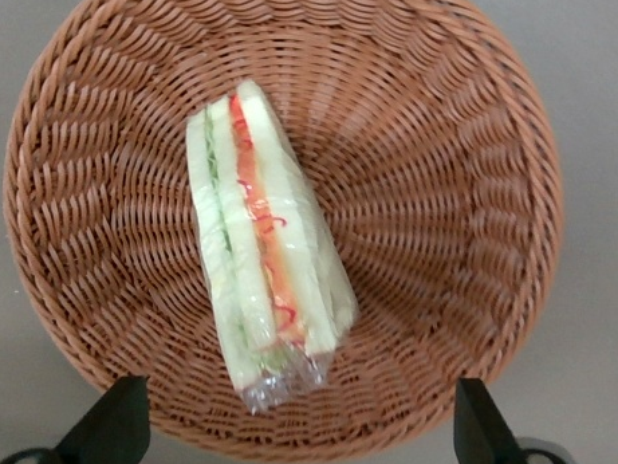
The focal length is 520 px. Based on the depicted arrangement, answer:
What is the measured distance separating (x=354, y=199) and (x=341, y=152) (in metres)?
0.03

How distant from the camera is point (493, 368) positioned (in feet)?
0.94

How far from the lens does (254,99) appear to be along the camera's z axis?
0.26m

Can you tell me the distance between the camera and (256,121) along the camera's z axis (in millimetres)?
257

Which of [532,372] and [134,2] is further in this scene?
[532,372]

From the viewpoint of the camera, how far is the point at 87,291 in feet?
1.03

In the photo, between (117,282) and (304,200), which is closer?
(304,200)

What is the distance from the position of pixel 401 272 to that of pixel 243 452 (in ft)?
0.47

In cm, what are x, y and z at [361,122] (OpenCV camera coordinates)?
(3.0, -6.2, 29.1)

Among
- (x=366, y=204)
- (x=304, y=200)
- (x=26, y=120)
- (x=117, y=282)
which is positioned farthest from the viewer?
(x=117, y=282)

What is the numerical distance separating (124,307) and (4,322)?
9.8cm

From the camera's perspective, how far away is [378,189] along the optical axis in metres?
0.30

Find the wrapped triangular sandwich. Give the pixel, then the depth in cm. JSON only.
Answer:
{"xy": [263, 250], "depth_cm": 22.8}

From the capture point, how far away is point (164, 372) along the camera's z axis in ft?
1.08

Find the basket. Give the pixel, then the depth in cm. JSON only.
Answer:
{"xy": [449, 160], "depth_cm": 29.8}

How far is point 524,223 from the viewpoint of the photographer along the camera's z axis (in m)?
0.27

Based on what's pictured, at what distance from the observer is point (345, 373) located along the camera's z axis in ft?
1.12

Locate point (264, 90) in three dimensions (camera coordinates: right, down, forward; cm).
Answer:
(-2.4, -7.9, 29.0)

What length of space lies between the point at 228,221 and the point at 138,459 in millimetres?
114
